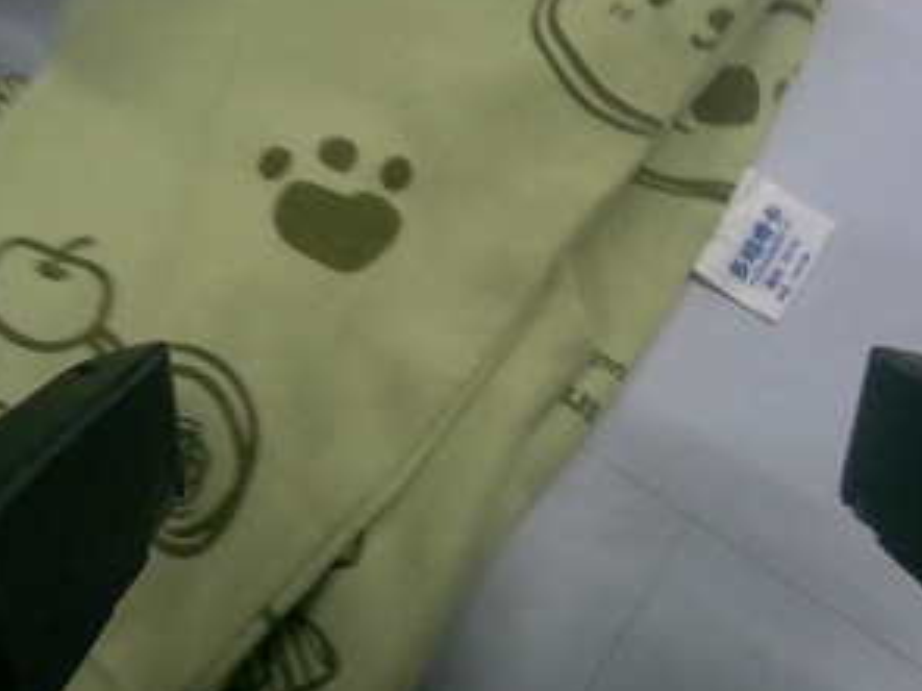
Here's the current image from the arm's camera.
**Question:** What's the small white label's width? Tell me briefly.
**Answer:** About 2.0 cm across.

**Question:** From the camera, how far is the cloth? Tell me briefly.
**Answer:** Roughly 11.8 cm.

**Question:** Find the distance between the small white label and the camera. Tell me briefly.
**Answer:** I'd estimate 13.8 cm.

